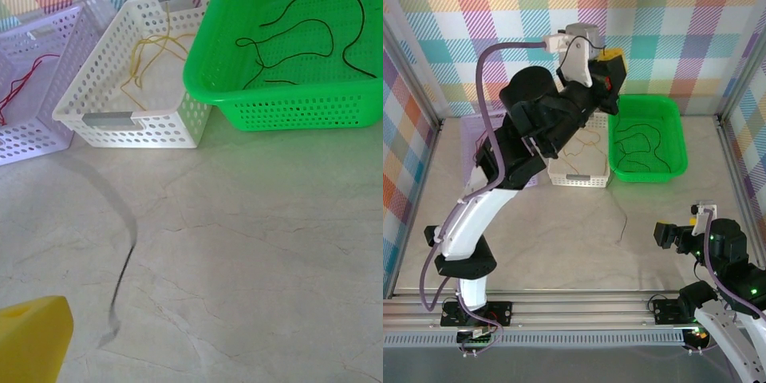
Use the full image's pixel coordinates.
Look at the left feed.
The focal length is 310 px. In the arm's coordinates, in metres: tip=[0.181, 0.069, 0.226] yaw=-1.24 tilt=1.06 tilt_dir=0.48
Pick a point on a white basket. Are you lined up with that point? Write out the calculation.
White basket: pixel (130, 120)
Going straight down, the gripper lands at: (293, 367)
Error right in the image ≈ -0.157 m
Error up in the image ≈ 0.266 m
Image right, in the arm's axes = (cos(yaw), sin(yaw)) = (cos(-1.24), sin(-1.24)) = (0.325, -0.946)
Image up, in the arm's axes = (-sin(yaw), cos(yaw)) = (0.946, 0.325)
Move = error right * image right + error up * image up = -0.157 * (0.325, -0.946) + 0.266 * (0.946, 0.325) = (0.201, 0.235) m
Target = tip + move = (0.181, 0.069) + (0.201, 0.235) = (0.382, 0.304) m
Length of the move = sqrt(0.201^2 + 0.235^2) = 0.309 m
Lined up (within 0.02 m)? 0.309 >= 0.02, so no
